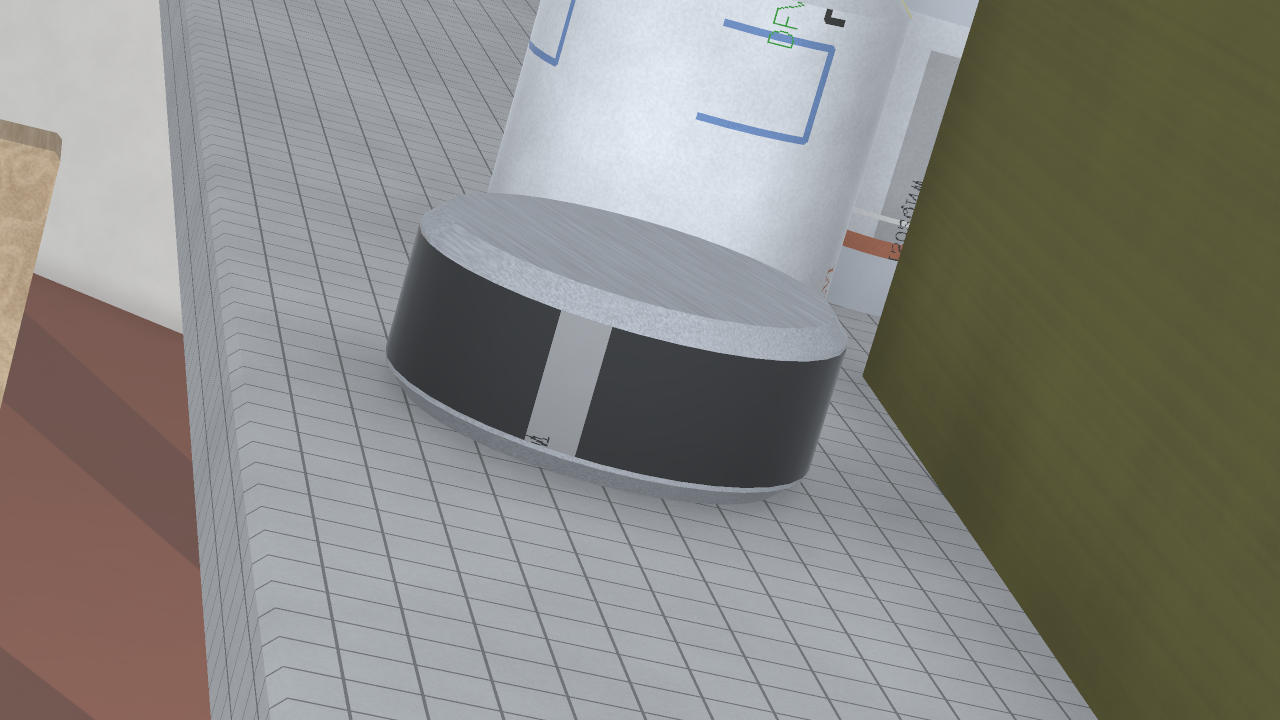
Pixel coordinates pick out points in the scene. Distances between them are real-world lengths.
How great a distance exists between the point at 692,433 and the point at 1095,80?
0.359 ft

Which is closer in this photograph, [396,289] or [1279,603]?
[1279,603]

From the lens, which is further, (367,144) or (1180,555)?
(367,144)

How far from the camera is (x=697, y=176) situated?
2.237 feet

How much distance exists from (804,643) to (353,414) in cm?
10.3

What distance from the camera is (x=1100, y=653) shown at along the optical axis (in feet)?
1.681

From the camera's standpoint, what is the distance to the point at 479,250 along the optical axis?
559mm

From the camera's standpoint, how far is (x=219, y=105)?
80.1 centimetres

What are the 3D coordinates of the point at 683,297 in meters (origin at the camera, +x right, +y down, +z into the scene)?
(0.008, -0.011, 0.562)

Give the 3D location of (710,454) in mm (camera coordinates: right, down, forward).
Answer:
(13, 17, 556)

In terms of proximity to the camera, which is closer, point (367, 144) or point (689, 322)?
point (689, 322)

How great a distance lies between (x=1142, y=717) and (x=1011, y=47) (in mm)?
205

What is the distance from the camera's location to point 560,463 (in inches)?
21.78

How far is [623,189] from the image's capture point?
0.685 m

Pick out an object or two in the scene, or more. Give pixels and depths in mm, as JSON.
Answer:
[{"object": "can", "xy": [614, 349], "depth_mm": 546}]

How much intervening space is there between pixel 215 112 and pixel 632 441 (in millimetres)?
275

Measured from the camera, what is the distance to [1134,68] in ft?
1.865

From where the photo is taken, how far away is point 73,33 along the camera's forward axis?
154.19 inches
